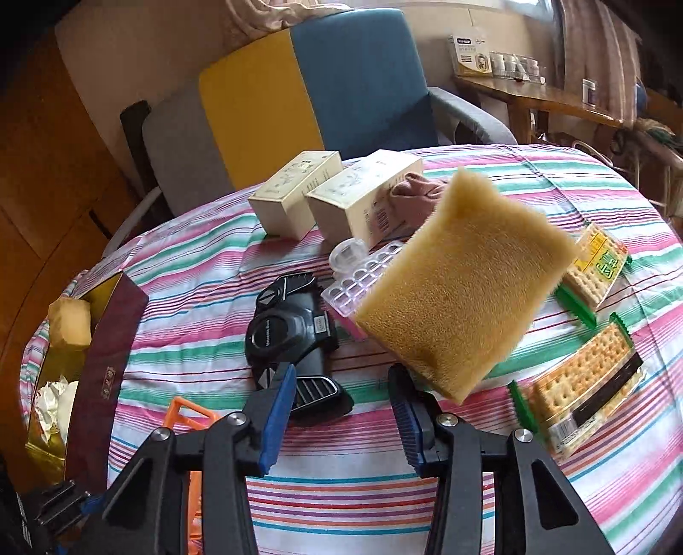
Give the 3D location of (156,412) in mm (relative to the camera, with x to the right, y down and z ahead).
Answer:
(-158, 97, 169)

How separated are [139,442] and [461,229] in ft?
0.890

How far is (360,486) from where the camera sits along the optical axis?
11.1cm

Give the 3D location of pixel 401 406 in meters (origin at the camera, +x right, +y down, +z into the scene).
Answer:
(0.022, 0.039, 0.088)

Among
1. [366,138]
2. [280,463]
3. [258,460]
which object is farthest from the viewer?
[366,138]

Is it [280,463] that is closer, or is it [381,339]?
[381,339]

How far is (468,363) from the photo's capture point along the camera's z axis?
0.080 metres

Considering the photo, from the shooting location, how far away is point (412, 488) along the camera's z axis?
10.3 centimetres

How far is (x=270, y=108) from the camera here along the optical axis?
66.5 centimetres

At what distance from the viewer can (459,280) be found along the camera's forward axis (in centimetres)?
8.4

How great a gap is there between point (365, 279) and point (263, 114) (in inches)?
33.01

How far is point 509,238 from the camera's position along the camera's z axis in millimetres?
78

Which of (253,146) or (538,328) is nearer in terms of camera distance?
(538,328)

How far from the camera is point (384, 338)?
9.3 cm

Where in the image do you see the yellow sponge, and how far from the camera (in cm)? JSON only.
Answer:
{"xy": [465, 290], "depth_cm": 8.2}

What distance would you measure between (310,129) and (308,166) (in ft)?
2.068

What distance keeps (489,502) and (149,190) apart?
4.712 feet

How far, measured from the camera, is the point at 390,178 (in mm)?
186
